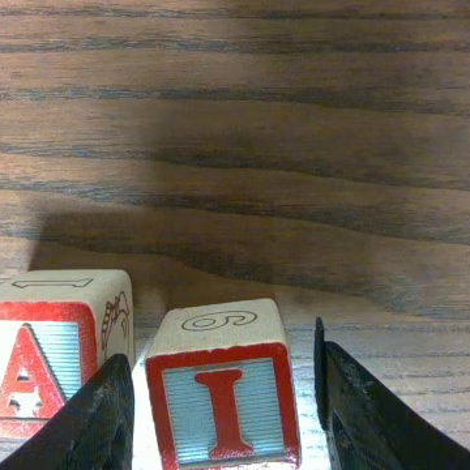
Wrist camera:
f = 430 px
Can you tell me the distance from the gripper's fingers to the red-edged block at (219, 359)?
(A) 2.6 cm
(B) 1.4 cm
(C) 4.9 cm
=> (B) 1.4 cm
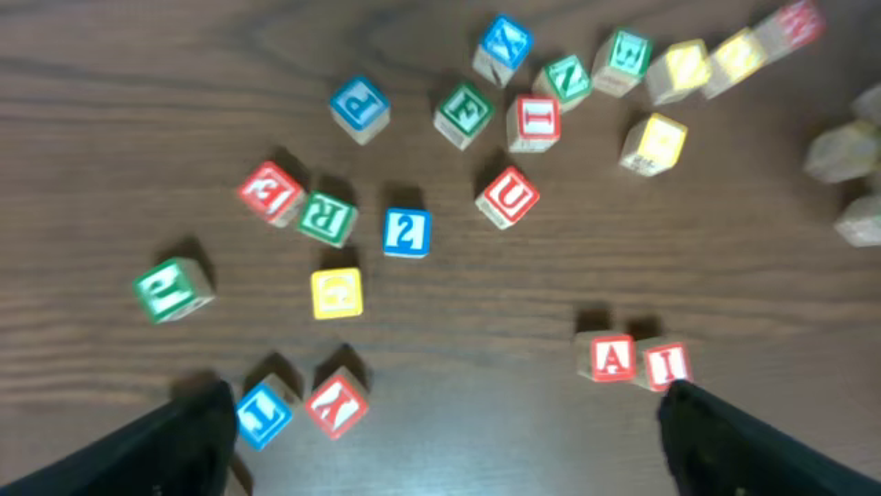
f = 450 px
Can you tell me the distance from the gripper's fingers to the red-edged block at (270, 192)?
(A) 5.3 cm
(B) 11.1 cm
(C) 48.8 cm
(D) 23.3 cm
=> (D) 23.3 cm
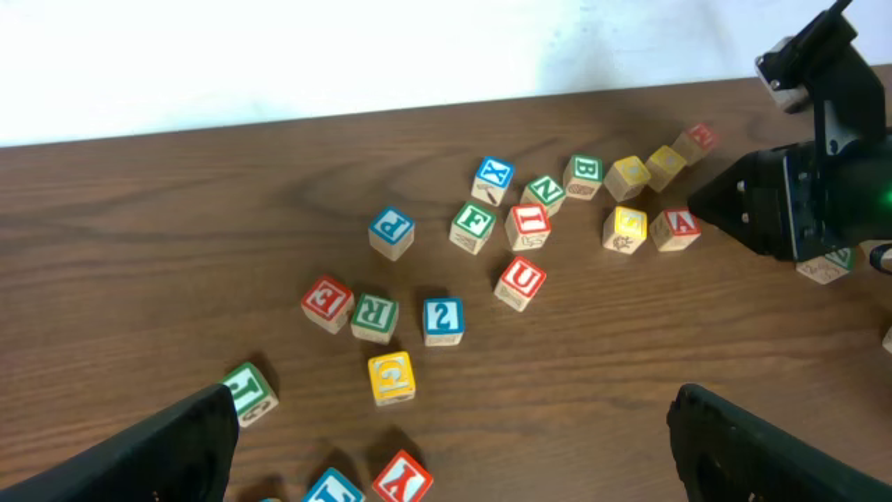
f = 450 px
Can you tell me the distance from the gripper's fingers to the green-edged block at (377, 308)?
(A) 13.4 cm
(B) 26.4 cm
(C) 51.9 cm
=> (B) 26.4 cm
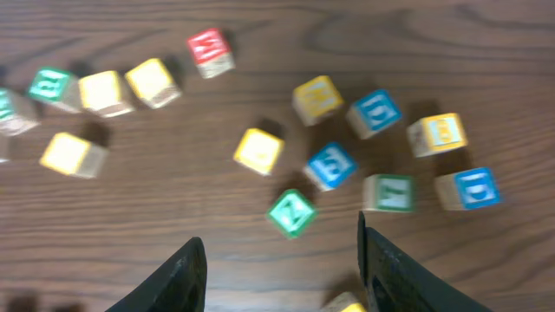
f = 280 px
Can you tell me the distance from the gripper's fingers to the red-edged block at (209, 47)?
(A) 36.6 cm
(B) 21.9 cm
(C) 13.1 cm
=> (B) 21.9 cm
